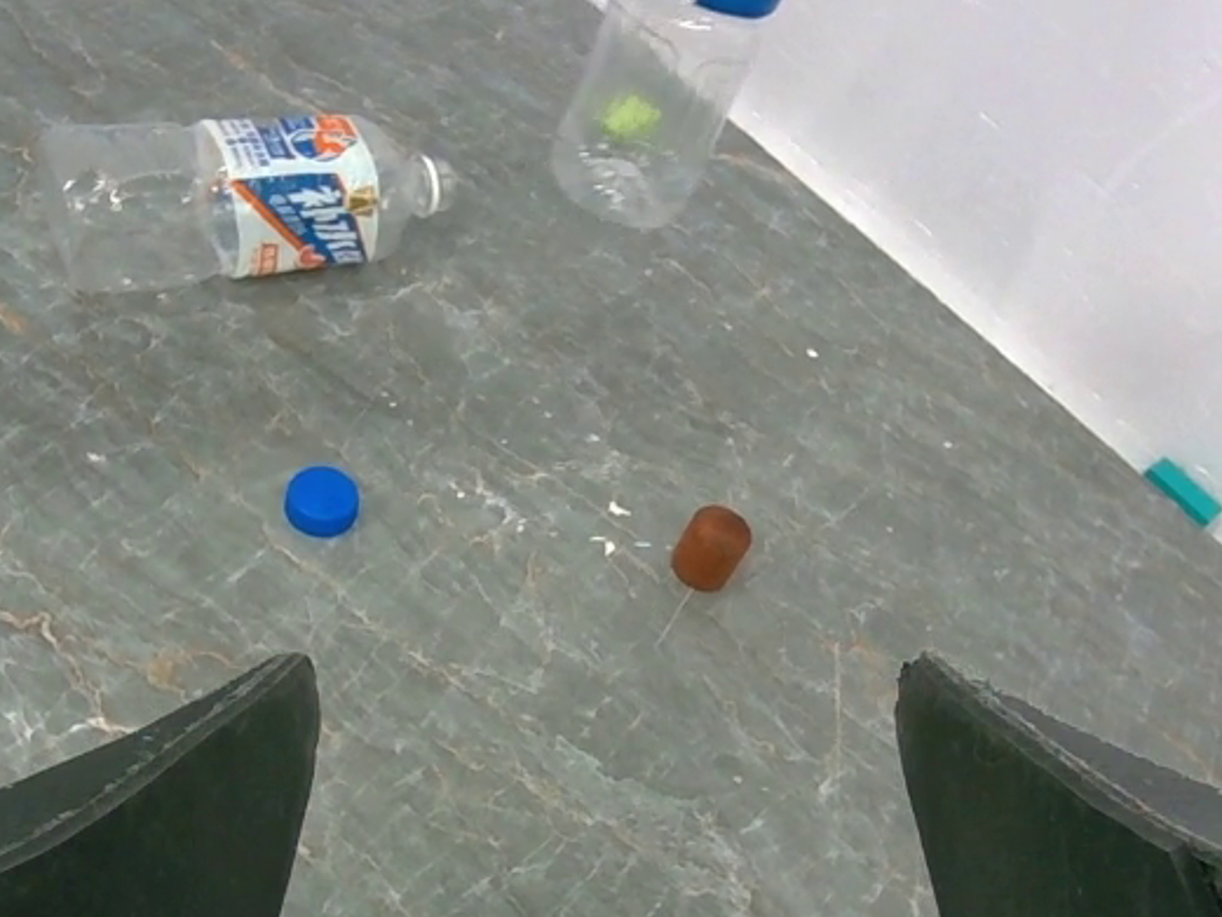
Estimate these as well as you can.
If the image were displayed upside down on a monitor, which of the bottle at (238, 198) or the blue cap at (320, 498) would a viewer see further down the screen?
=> The bottle.
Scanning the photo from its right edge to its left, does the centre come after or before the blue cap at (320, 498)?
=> Before.
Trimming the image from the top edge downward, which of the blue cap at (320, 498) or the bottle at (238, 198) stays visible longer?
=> The blue cap.
